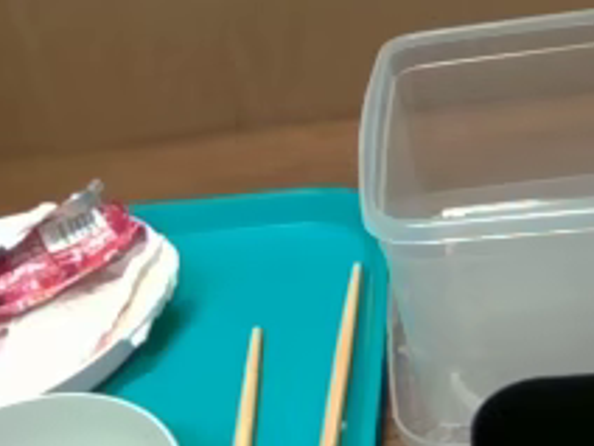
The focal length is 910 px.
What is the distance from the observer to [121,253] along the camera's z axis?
46.6cm

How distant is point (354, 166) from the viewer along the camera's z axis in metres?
0.57

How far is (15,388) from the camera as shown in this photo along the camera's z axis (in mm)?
424

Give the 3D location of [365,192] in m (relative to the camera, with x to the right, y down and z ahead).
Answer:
(0.024, -0.011, 0.316)

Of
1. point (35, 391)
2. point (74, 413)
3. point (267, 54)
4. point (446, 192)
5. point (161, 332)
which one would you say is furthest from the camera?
point (267, 54)

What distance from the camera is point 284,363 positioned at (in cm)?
41.0

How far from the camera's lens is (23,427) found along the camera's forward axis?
0.34 metres

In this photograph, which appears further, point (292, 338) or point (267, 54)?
point (267, 54)

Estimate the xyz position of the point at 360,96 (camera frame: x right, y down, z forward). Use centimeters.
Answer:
(4.3, -8.7, 61.8)

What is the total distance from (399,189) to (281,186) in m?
0.19

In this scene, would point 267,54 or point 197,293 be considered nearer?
point 197,293

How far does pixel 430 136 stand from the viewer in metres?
0.46

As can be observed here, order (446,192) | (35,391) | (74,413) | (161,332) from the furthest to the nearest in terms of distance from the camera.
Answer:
(446,192)
(161,332)
(35,391)
(74,413)

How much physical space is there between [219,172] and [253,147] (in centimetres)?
3.7

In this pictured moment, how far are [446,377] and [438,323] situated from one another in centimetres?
2.6

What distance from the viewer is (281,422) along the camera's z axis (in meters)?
0.38

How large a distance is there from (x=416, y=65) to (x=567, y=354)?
17.4 centimetres

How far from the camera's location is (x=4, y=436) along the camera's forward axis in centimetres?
34.0

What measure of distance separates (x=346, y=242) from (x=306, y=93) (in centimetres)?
17.0

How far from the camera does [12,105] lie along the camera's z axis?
0.65 meters

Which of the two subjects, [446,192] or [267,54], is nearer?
[446,192]

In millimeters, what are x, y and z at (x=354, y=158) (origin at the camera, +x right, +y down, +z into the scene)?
(37, -42, 580)

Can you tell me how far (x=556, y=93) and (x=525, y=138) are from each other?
29mm
